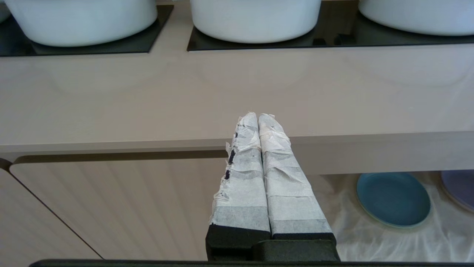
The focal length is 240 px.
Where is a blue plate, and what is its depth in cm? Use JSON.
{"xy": [394, 197], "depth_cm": 72.3}
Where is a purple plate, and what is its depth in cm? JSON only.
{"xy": [458, 179], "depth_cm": 75.1}
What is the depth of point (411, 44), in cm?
53.1
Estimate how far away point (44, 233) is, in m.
0.51
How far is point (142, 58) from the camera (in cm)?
50.9
